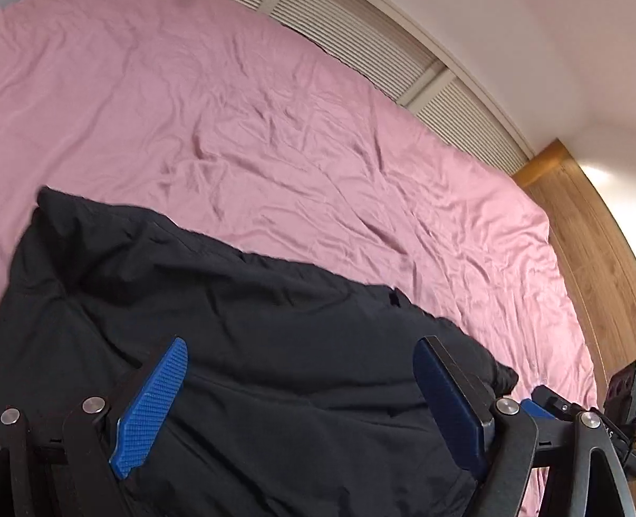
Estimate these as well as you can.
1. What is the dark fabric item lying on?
A pink bed sheet
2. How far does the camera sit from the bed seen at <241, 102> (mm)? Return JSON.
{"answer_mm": 518}
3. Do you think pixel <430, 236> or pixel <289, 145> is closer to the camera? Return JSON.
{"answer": "pixel <289, 145>"}
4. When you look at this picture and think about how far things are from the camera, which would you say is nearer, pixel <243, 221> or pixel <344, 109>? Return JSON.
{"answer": "pixel <243, 221>"}
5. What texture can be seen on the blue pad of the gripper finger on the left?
The blue pad has a fine pattern of small raised bumps or ridges.
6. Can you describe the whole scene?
A piece of black fabric, possibly a garment, is spread out on wrinkled pink bedding. Two dark gripper fingers with blue pads reach in from the bottom of the view. Behind the bedding are ribbed pale panels, a light wall and a wooden surface.
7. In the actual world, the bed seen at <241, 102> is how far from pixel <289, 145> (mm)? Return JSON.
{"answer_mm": 120}
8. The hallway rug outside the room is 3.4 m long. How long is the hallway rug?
The hallway rug is 3.4 m long.
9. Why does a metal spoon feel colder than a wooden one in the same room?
Metal conducts heat away from your hand faster than wood does, so it feels colder even at the same temperature.
